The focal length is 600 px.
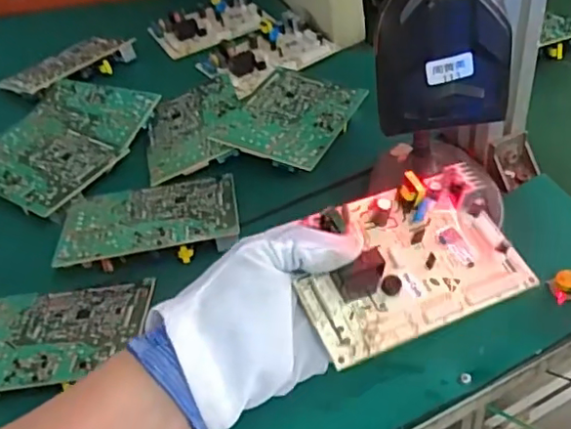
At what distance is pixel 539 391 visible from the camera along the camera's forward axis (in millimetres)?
973

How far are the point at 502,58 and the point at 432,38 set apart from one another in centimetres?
4.1

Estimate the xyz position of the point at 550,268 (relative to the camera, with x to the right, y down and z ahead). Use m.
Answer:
(0.194, 0.039, 0.422)

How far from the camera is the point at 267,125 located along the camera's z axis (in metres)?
0.55

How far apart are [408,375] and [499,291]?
8.2 cm

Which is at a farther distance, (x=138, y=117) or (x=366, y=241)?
(x=138, y=117)

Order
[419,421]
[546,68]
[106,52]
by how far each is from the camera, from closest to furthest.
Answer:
1. [419,421]
2. [546,68]
3. [106,52]

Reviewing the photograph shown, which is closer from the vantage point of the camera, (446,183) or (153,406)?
(153,406)

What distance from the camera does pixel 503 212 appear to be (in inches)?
18.08

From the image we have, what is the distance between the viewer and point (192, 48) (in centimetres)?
74.4

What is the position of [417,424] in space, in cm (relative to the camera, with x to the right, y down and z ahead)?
(8.1, 12.9, 35.8)

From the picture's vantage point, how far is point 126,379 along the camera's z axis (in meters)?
0.30

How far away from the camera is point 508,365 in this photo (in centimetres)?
37.3

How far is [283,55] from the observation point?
2.279 ft

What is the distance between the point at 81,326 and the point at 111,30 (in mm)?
480

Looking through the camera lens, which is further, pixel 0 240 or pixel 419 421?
pixel 0 240

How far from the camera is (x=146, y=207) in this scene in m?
0.51

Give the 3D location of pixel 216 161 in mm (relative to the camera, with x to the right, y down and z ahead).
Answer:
(-62, -48, 557)

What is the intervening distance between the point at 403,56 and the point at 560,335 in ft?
0.70

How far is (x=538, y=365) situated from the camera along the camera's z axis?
0.38 metres

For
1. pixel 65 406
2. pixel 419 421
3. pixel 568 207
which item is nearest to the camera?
pixel 65 406

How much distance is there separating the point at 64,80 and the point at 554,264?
1.746ft

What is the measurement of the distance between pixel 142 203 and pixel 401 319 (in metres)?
0.27
